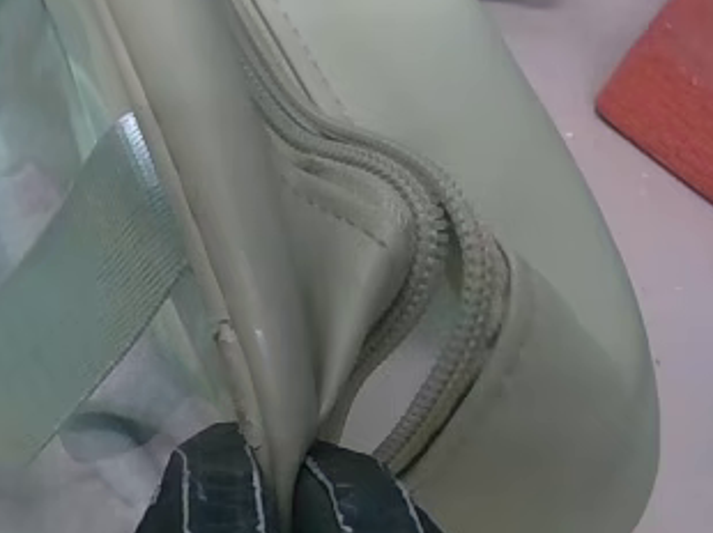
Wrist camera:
Question: How far does the point at [405, 336] lie from the point of view of this shot?
Answer: About 10.1 centimetres from the camera.

Question: Is it the case that the point at [440, 304] lies farther from the camera than the point at [603, 129]?
Answer: No

Question: Depth to the point at [192, 81], please.
Answer: Roughly 9.8 centimetres from the viewpoint.

Question: Compare the point at [353, 286] with the point at [642, 120]: which one is closer to the camera?
Answer: Should be the point at [353, 286].

